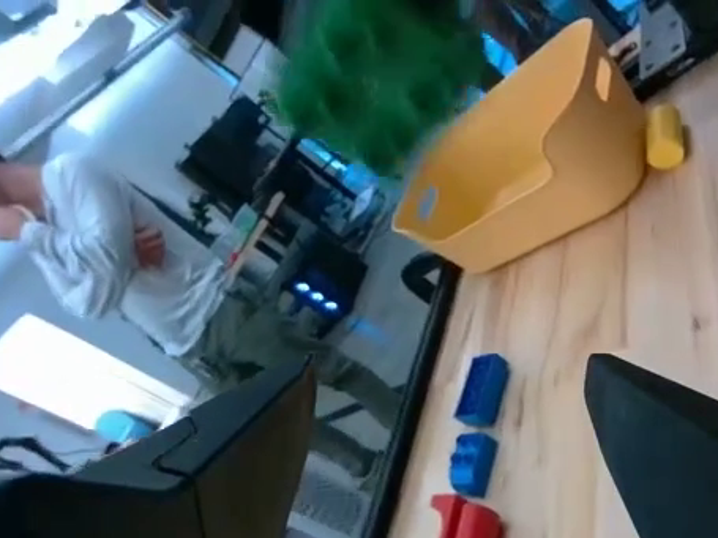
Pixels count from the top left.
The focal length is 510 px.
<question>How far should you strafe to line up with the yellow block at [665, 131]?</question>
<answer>About 21.8cm to the right, I think.</answer>
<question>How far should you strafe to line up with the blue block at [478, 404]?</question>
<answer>About 5.1cm to the right, I think.</answer>
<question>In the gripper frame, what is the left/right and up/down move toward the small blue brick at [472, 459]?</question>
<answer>It's 4.2cm to the right and 22.2cm down in the gripper's frame.</answer>
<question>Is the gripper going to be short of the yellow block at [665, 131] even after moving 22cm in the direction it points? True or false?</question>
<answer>true</answer>
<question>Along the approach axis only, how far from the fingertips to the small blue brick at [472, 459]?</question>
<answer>Roughly 25.3cm ahead of the tips.</answer>
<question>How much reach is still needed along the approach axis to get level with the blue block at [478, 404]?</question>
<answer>Roughly 29.3cm.</answer>
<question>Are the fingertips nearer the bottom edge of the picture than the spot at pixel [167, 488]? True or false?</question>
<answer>False.</answer>
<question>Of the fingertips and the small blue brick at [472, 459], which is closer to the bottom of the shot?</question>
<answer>The small blue brick at [472, 459] is closer to the bottom edge than the fingertips.</answer>
